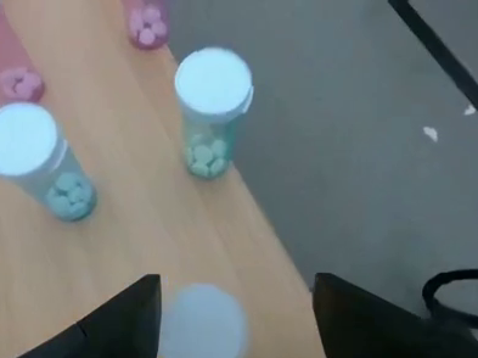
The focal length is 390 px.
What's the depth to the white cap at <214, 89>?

13.3 cm

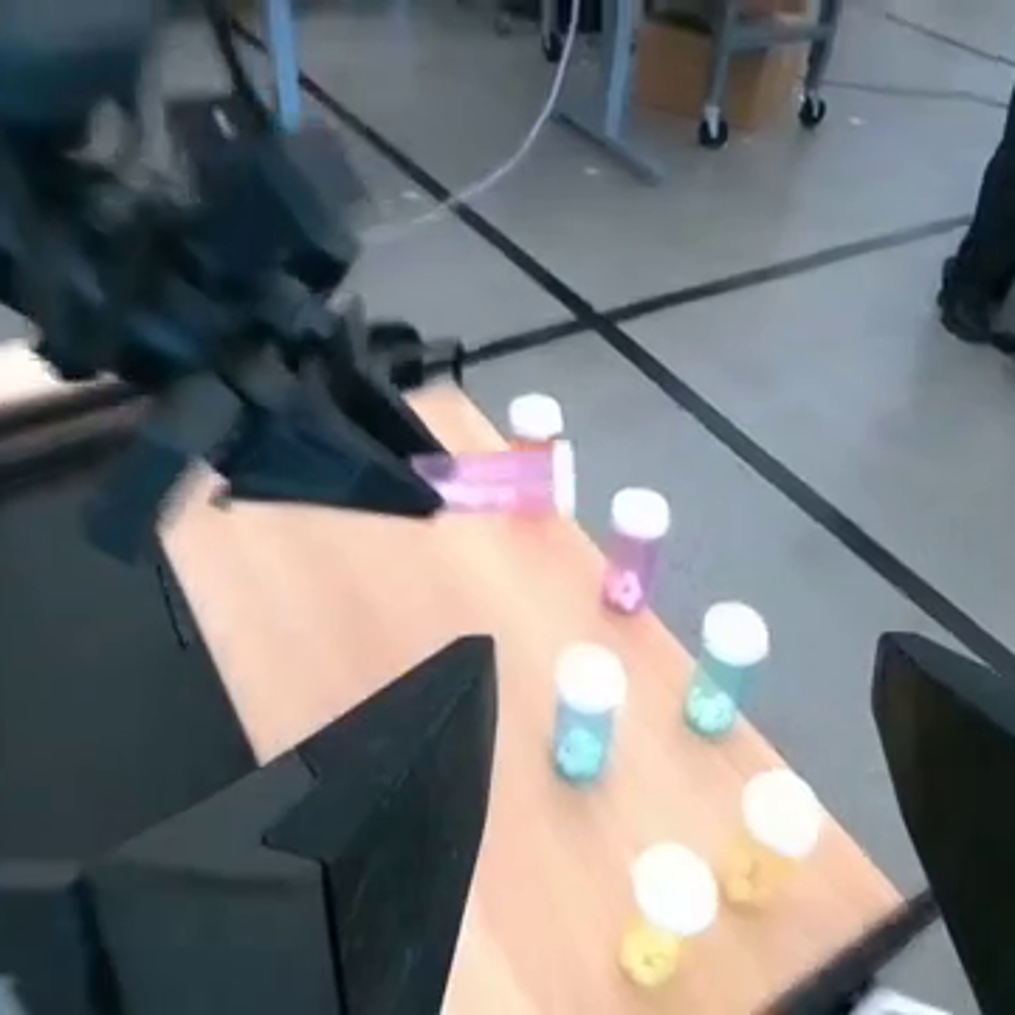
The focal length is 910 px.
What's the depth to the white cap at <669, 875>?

30.2 cm

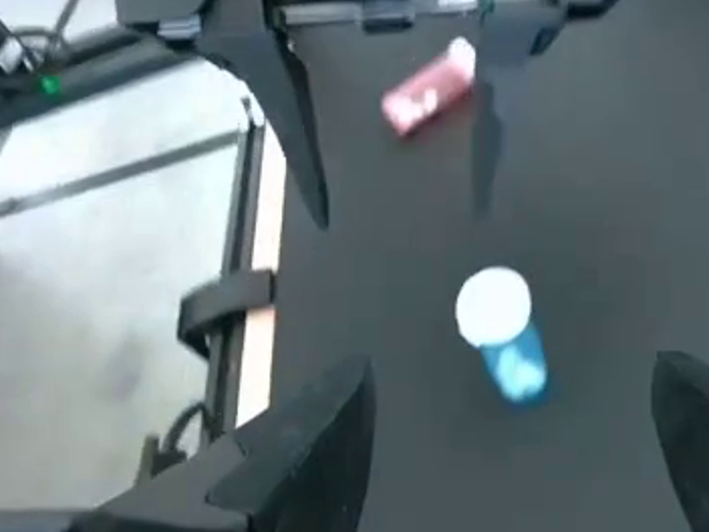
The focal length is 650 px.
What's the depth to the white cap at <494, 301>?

23.6 cm

